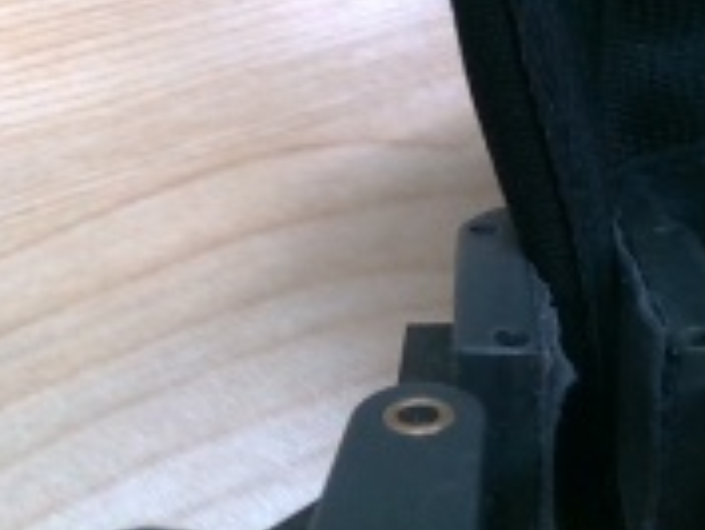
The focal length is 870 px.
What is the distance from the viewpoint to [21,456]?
0.400 feet

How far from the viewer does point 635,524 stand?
79 mm

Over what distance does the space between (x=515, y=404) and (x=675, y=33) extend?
85 mm

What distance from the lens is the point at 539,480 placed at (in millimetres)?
77

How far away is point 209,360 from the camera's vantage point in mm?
130

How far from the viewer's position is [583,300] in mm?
87

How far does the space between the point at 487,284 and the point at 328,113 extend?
0.252 ft

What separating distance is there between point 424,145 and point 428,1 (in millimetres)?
37

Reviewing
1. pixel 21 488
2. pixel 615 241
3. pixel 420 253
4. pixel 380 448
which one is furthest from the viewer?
pixel 420 253

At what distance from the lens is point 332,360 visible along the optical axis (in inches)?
5.14

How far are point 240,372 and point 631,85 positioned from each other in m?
0.073

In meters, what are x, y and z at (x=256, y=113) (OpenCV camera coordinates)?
(-0.016, -0.026, 0.154)

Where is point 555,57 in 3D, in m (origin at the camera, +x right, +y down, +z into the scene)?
(0.020, -0.020, 0.081)

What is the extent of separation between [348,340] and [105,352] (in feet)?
0.113

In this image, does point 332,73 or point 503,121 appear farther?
point 332,73

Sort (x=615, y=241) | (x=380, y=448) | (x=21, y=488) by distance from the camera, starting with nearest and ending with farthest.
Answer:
(x=380, y=448)
(x=615, y=241)
(x=21, y=488)

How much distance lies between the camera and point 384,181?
14.8 cm

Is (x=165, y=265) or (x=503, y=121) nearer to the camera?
(x=503, y=121)

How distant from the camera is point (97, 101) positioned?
0.502 feet

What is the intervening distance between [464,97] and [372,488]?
4.24 inches

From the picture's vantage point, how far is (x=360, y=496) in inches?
2.47

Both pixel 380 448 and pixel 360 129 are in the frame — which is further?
pixel 360 129

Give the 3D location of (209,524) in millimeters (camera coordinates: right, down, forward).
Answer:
(-18, 34, 118)
